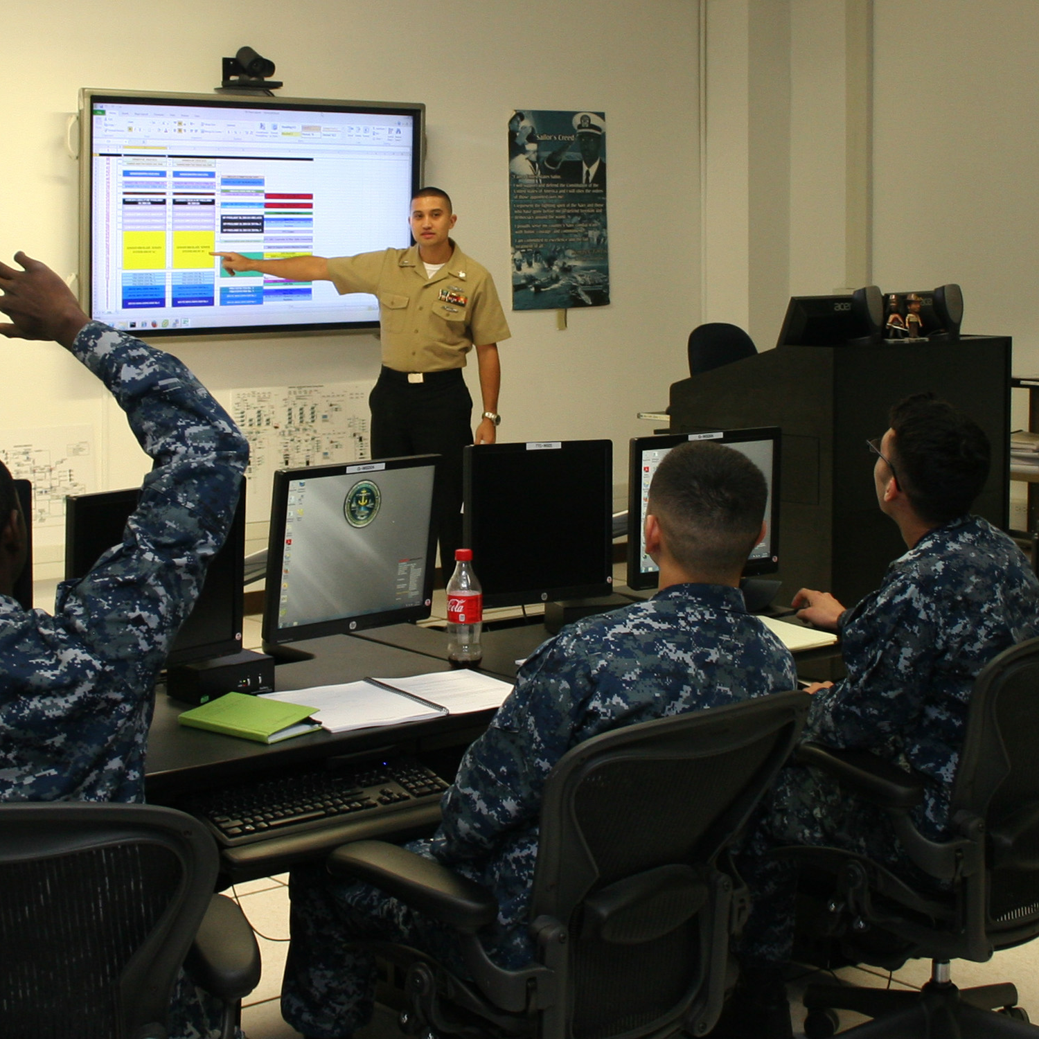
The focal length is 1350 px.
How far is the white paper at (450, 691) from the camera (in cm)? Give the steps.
Opposite edges: (371, 679), (512, 688)
True size ≈ 26.7 cm
Apparent size = √((512 − 371)² + (688 − 679)²) = 141 px
Distance from the camera = focal length × true size ÷ apparent size = 1350 × 26.7 ÷ 141 = 255.6 cm
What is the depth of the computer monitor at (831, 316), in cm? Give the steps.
Opposite edges: (783, 321), (884, 313)
True size ≈ 30.3 cm
Apparent size = √((884 − 783)² + (321 − 313)²) = 101 px
Distance from the camera = focal length × true size ÷ apparent size = 1350 × 30.3 ÷ 101 = 405.0 cm
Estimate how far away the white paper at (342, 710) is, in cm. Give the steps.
Opposite edges: (261, 696), (444, 712)
True size ≈ 33.1 cm
Apparent size = √((444 − 261)² + (712 − 696)²) = 184 px
Distance from the camera = focal length × true size ÷ apparent size = 1350 × 33.1 ÷ 184 = 242.9 cm
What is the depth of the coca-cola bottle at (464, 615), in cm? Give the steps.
Opposite edges: (463, 548), (465, 666)
True size ≈ 24.5 cm
Apparent size = √((465 − 463)² + (666 − 548)²) = 118 px
Distance from the camera = focal length × true size ÷ apparent size = 1350 × 24.5 ÷ 118 = 280.3 cm
